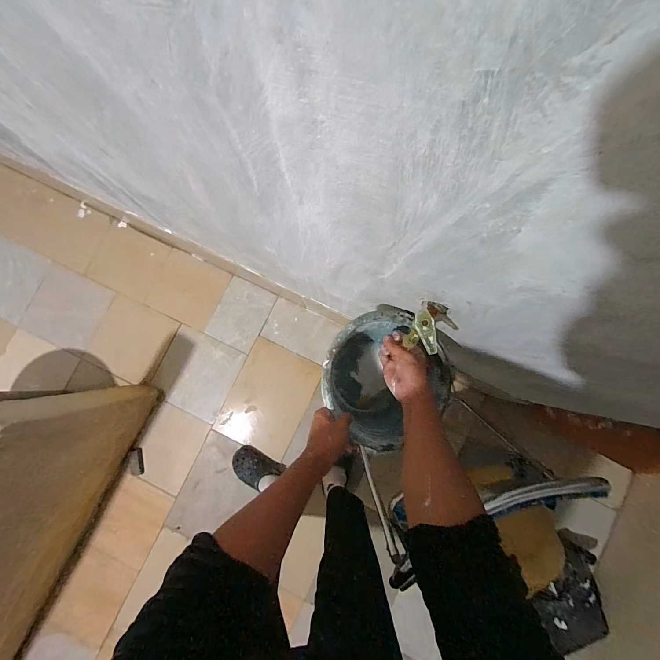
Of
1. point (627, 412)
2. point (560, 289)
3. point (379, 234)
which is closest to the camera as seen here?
point (560, 289)

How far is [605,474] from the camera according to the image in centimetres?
121.3

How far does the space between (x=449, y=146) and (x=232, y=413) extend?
49.62 inches

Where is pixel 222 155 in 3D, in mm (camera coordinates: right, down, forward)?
(-123, -201, 374)

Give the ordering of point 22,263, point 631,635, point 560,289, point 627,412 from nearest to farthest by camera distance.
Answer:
point 560,289
point 627,412
point 631,635
point 22,263

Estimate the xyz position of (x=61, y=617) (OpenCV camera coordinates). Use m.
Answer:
(-1.024, 1.099, 1.243)

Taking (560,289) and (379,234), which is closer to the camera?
(560,289)

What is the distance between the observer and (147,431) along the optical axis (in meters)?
1.286

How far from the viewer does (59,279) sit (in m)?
1.364

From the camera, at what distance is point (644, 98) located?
0.455ft

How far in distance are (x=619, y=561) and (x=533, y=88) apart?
1.656m

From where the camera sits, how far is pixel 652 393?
63.6cm

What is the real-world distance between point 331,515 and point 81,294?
4.376 feet

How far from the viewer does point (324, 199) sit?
36.7 centimetres

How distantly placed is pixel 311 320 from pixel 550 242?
106.4 cm

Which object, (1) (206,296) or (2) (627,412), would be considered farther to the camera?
(1) (206,296)

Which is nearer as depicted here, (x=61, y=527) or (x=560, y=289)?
(x=560, y=289)

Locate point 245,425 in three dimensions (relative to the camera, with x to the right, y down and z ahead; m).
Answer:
(-0.332, 0.375, 1.283)

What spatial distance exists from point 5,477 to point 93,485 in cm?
45.6

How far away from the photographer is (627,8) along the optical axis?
0.116 meters

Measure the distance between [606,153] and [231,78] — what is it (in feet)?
0.831

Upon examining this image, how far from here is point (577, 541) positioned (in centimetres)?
123.0

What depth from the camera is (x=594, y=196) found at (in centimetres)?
19.9
